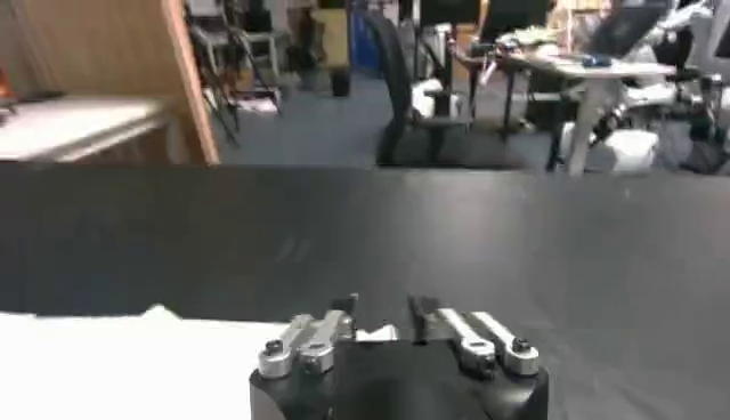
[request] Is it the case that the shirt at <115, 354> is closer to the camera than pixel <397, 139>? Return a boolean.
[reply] True
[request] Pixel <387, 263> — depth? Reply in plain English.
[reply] 326 mm or so.
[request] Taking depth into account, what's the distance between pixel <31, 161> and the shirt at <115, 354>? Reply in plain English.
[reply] ~558 mm
